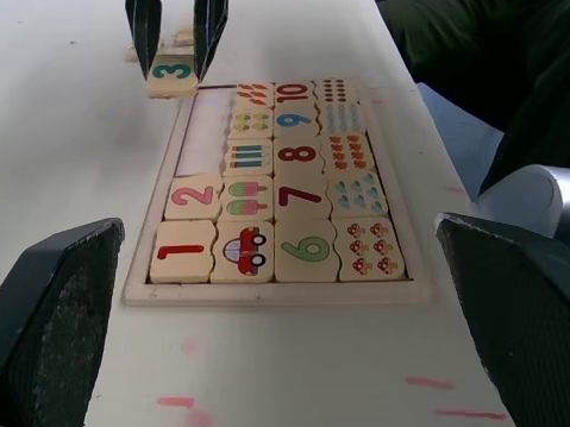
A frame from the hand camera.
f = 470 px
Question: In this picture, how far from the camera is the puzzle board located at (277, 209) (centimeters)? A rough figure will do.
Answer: 23

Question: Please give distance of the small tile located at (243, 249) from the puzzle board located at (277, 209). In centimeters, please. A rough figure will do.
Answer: 3

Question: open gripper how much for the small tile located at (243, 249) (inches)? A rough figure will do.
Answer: 1

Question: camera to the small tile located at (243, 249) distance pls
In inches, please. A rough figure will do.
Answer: 8

